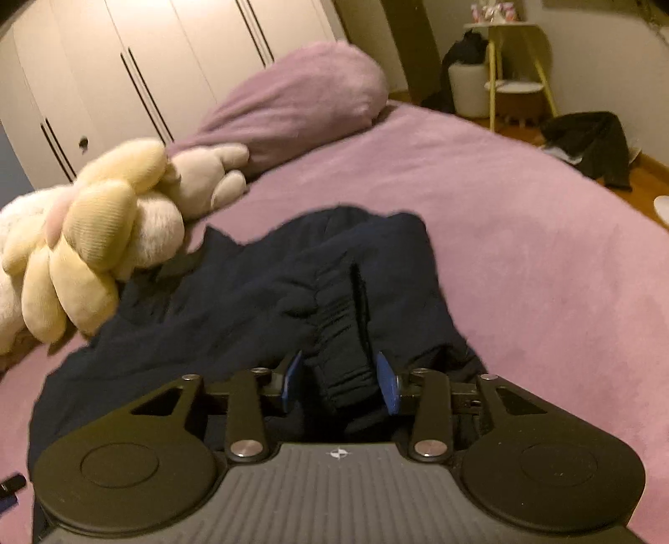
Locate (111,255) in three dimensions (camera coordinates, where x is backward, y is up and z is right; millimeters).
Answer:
(-407, 44, -371)

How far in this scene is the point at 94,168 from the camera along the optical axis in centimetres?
47.0

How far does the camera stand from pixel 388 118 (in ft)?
2.099

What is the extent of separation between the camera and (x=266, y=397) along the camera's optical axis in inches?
3.56

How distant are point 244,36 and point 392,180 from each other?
5.859 ft

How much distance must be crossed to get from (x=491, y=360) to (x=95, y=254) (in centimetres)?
54.6

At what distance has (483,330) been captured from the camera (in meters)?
0.204

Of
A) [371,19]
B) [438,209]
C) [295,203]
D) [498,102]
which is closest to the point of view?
[438,209]

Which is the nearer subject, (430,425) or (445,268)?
(430,425)

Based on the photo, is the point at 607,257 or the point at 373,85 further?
the point at 373,85

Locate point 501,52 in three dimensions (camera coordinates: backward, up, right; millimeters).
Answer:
(-1428, 1506, 1060)

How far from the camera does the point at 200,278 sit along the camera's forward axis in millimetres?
346

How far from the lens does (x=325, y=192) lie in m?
0.446

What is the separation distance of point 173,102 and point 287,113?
5.030 feet

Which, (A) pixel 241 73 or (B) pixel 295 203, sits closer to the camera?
(B) pixel 295 203

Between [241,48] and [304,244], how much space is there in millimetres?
1868

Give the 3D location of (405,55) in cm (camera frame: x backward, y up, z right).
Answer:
(-267.8, 245.7, 70.8)

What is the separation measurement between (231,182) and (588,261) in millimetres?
585

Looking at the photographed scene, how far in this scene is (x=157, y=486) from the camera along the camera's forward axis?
4.0cm

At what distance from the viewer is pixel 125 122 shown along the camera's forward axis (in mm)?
1482

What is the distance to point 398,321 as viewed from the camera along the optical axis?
0.566ft

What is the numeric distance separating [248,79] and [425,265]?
0.704m

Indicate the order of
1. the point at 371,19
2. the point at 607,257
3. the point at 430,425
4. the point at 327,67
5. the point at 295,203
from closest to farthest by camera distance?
the point at 430,425
the point at 607,257
the point at 295,203
the point at 327,67
the point at 371,19
